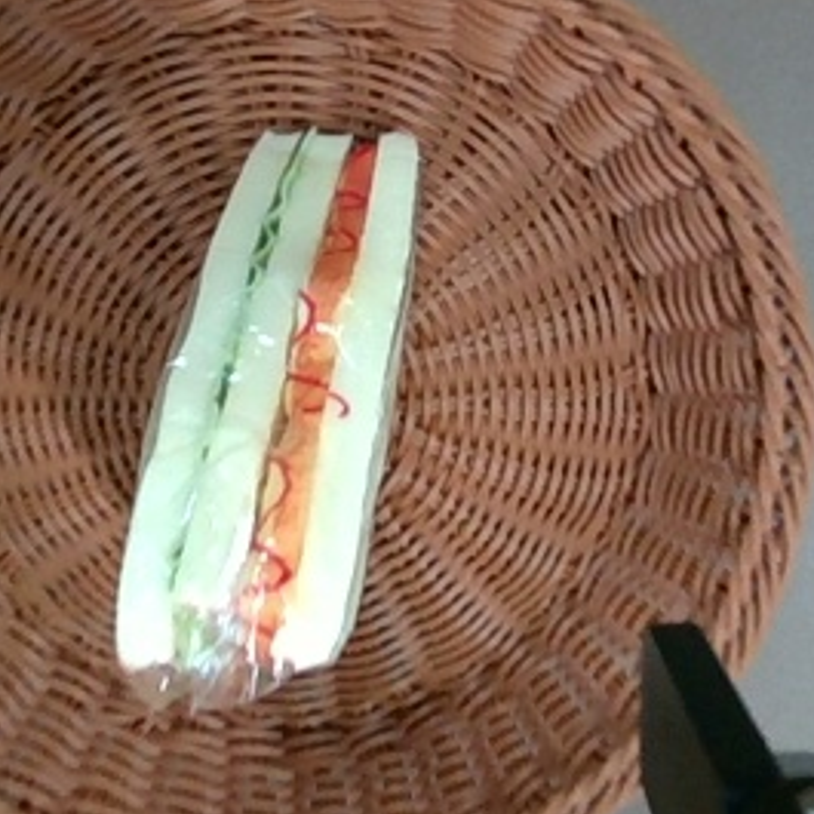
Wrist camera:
Find the distance between the wrapped sandwich and the camera. Answer in inches. Round it. Looks like 11 in.
Can I get the width of the wrapped sandwich, in inches? Round it. I'd put it at 2 in.
Find the depth of the basket. Answer in inches. Round it. 14 in from the camera.
